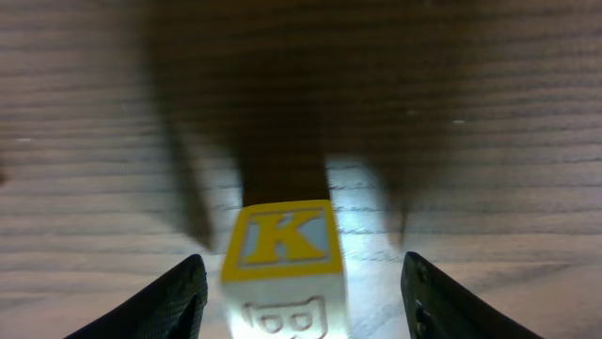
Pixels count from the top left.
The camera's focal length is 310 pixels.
Q: How far from the tips of my gripper is the Z-sided block? A rough figure will do.
A: Around 1 in to the Z-sided block.
